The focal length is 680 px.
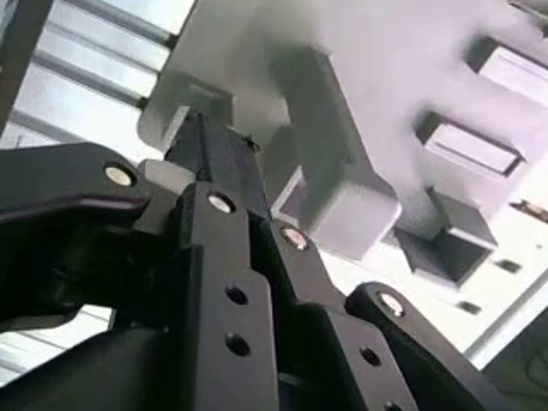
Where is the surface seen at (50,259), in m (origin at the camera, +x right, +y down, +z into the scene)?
(-0.036, 0.009, 0.105)

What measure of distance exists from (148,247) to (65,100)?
0.278 m

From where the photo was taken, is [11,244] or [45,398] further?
[11,244]

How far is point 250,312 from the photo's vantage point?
95 millimetres

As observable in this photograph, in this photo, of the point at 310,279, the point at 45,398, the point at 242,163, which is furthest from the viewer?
the point at 242,163

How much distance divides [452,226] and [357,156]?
139 millimetres

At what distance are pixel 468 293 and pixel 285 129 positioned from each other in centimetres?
18.1

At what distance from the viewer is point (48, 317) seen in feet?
0.356

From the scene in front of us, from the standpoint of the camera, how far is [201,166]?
0.144 metres

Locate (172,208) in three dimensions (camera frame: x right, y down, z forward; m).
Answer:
(-0.019, 0.000, 0.125)

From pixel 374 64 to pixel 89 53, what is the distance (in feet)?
0.496

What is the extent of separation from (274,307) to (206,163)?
4.2 centimetres

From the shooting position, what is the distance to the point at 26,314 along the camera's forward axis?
0.105 meters

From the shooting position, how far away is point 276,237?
12.9cm

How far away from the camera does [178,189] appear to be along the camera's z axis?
132 mm

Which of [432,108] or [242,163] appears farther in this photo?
[432,108]

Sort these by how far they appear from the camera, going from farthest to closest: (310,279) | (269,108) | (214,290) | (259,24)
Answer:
(269,108)
(259,24)
(310,279)
(214,290)

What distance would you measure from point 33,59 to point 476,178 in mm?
261

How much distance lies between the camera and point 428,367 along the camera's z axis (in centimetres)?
11.6

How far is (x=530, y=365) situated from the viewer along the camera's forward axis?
5.675ft

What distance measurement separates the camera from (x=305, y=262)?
12.7 cm

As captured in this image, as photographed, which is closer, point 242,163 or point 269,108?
point 242,163

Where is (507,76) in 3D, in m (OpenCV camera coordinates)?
(0.119, -0.067, 0.368)
